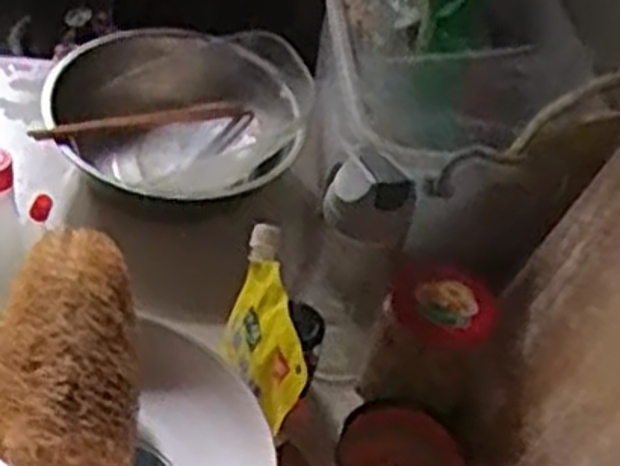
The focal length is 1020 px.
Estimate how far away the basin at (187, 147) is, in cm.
101.0
